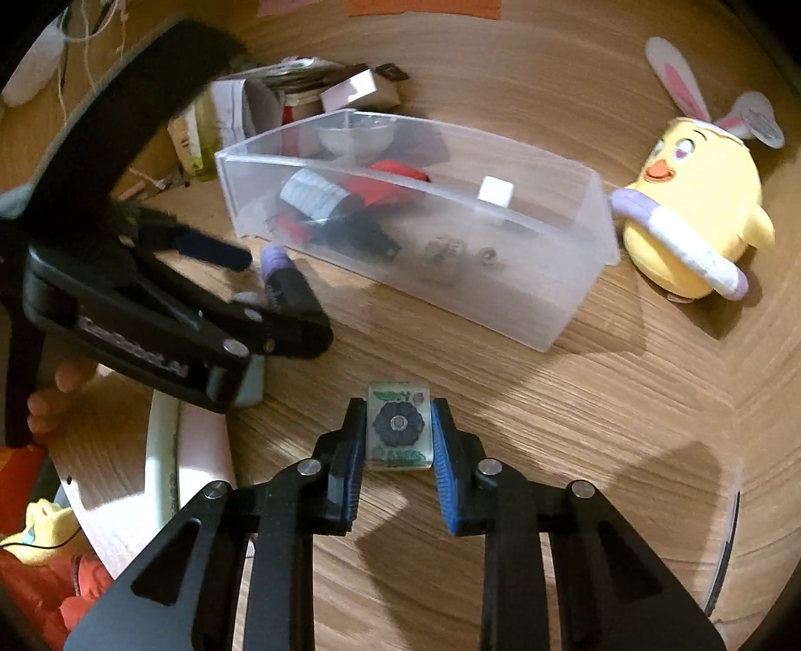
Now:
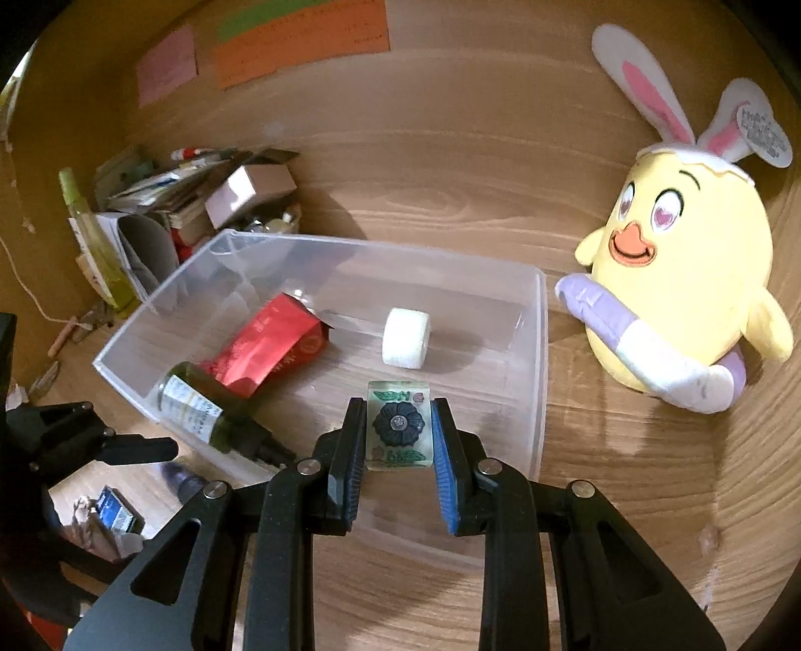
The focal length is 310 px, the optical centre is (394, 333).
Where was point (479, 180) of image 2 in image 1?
[550, 125]
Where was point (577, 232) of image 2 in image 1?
[621, 182]
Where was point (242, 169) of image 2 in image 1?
[366, 71]
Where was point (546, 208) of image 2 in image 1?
[598, 157]
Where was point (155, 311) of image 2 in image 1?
[281, 140]
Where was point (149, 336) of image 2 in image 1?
[269, 156]
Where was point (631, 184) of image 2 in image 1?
[661, 140]
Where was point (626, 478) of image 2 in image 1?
[660, 344]
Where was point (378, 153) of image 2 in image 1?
[475, 89]
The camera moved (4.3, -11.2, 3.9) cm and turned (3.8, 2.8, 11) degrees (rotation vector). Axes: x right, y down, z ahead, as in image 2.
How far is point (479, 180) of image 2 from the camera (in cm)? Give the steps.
Match in image 1: (550, 125)
Lens distortion: too large to triangulate
Depth ~ 25.0 cm
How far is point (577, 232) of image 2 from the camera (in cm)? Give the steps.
Match in image 1: (621, 182)
Lens distortion: too large to triangulate
Depth ~ 24.8 cm
